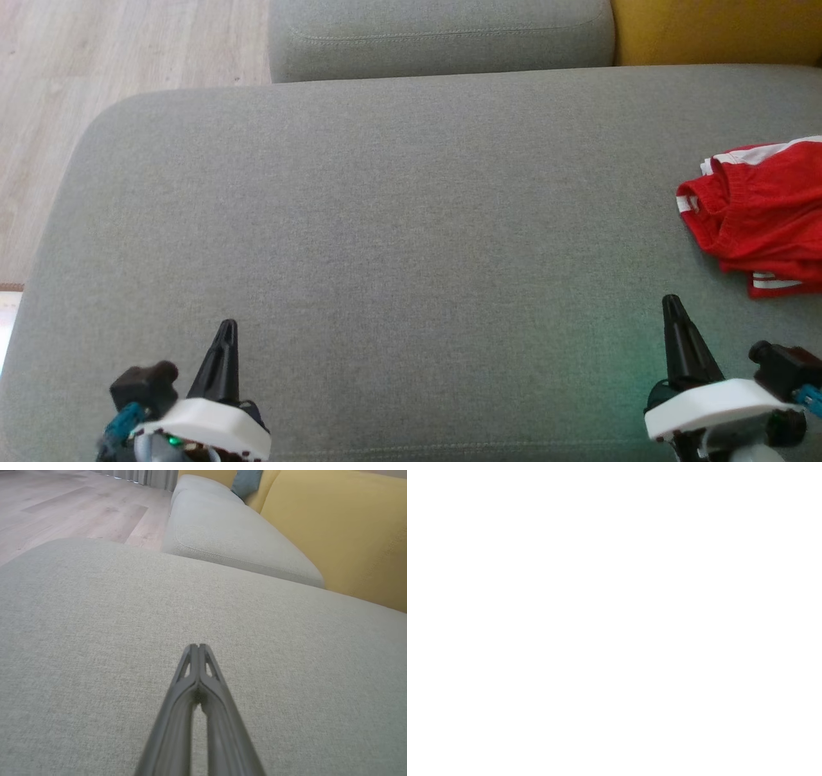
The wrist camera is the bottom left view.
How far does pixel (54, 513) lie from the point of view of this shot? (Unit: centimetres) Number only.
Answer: 140.1
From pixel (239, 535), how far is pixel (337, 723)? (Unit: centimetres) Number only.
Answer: 65.3
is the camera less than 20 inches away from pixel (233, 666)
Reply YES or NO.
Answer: YES
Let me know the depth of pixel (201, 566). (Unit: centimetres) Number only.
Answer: 42.6
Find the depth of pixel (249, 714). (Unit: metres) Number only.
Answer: 0.193
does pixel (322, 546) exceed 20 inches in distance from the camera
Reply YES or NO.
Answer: YES
